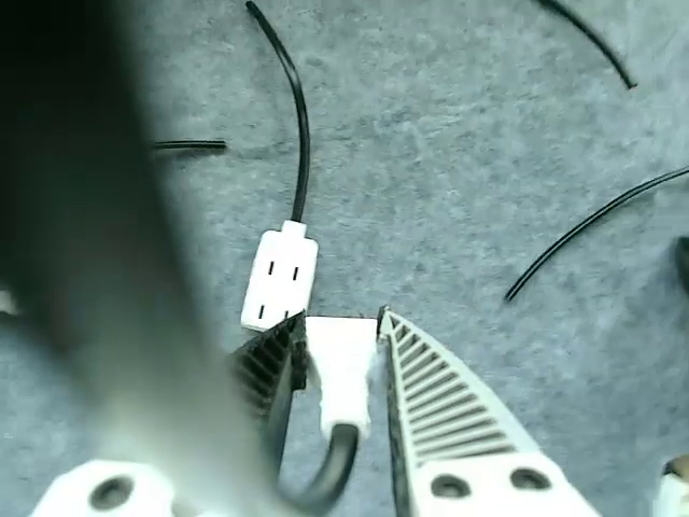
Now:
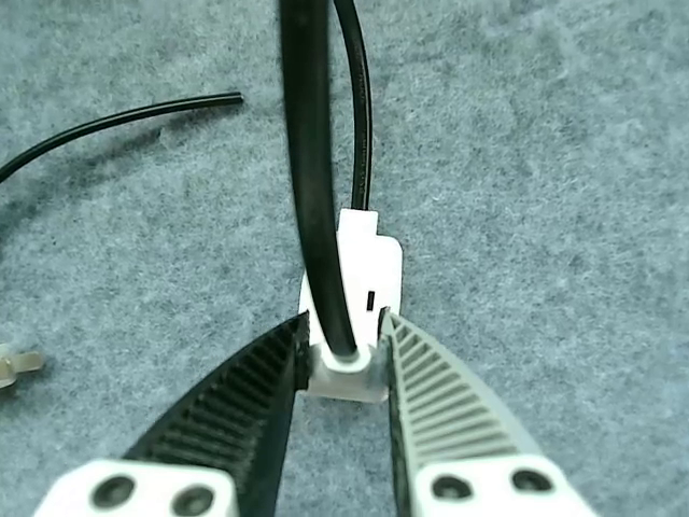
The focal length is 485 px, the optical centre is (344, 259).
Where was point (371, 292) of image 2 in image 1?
[296, 267]
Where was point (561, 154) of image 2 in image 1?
[414, 204]
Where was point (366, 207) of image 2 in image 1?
[299, 221]
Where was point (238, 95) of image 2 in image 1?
[223, 143]
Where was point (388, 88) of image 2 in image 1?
[316, 153]
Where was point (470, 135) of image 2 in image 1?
[364, 186]
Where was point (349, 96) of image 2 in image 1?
[294, 154]
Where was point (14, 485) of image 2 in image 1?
[17, 393]
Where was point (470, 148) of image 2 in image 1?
[363, 194]
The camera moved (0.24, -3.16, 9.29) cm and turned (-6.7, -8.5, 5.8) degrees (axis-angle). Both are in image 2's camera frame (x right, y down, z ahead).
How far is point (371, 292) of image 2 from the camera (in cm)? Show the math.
Same point in image 1: (296, 267)
Lens distortion: small
With the camera's turn undone = (296, 267) rotated by (6.7, 8.5, -5.8) degrees = (366, 211)
Disparity in y = 211 - 292 = -81 px
Pixels from centre = 211 - 259 = -48 px
Depth = (focal length × move down - pixels from centre × move ahead) / disparity = (485 × (-3.16) - (-48) × 9.29) / (-81) = (-1532.6 - (-445.92)) / (-81) = -1086.68 / (-81) = 13.4 cm
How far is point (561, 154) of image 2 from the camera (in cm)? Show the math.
Same point in image 1: (414, 204)
Lens distortion: small
With the camera's turn undone = (414, 204) rotated by (6.7, 8.5, -5.8) degrees = (483, 132)
Disparity in x = 483 - 561 = -78 px
Pixels from centre = 483 - 344 = 139 px
Depth = (focal length × move right - pixels from centre × move ahead) / disparity = (485 × 0.24 - 139 × 9.29) / (-78) = (116.4 - 1291.31) / (-78) = -1174.91 / (-78) = 15.1 cm
